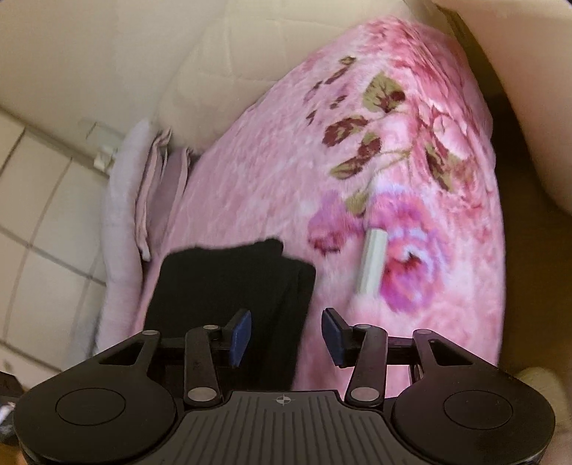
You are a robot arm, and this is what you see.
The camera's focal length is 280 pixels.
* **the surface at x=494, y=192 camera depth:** 32.9 centimeters
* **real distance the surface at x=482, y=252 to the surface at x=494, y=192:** 13.4 centimeters
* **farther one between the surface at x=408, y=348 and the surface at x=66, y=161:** The surface at x=66, y=161
